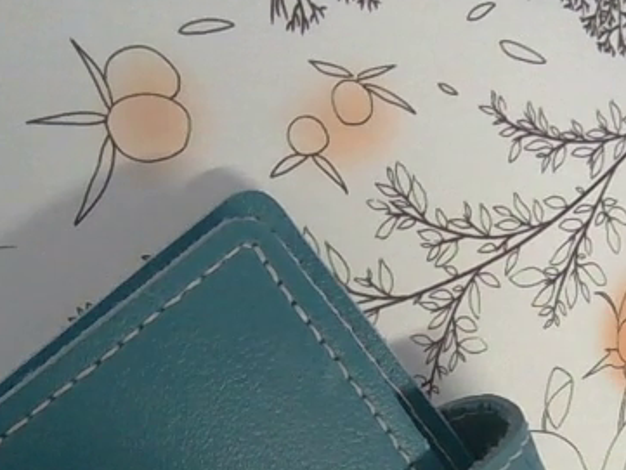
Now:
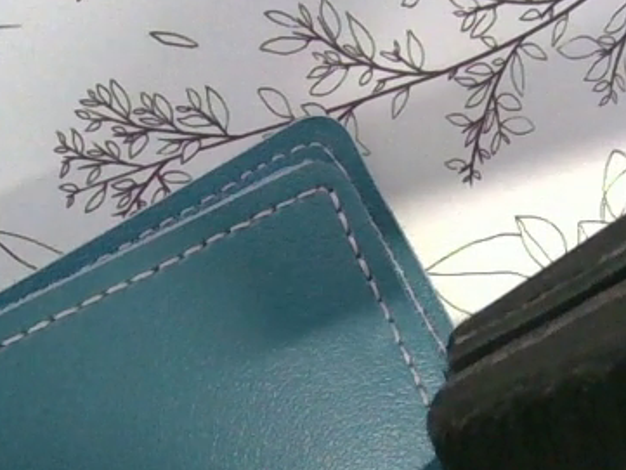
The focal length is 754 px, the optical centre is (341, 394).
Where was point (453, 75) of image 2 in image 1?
[418, 300]
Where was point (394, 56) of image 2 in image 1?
[366, 282]
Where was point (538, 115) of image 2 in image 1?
[491, 336]
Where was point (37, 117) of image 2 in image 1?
[23, 331]
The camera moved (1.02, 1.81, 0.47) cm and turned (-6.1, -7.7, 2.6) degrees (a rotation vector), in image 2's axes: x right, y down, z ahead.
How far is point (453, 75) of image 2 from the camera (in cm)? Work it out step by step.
Same point in image 1: (418, 300)
Lens distortion: small
With the camera's turn undone = (418, 300) rotated by (6.1, 7.7, -2.6) degrees = (519, 208)
Disparity in y = 208 - 75 = 133 px
Pixels from centre = 208 - 394 = -186 px
Depth = (focal length × move down - pixels from centre × move ahead) / disparity = (754 × 1.81 - (-186) × 0.47) / 133 = (1364.74 - (-87.42)) / 133 = 1452.16 / 133 = 10.9 cm
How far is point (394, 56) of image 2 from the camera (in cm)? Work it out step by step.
Same point in image 1: (366, 282)
Lens distortion: small
With the camera's turn undone = (366, 282) rotated by (6.1, 7.7, -2.6) degrees = (463, 193)
Disparity in y = 193 - 56 = 137 px
Pixels from centre = 193 - 394 = -201 px
Depth = (focal length × move down - pixels from centre × move ahead) / disparity = (754 × 1.81 - (-201) × 0.47) / 137 = (1364.74 - (-94.47)) / 137 = 1459.21 / 137 = 10.7 cm
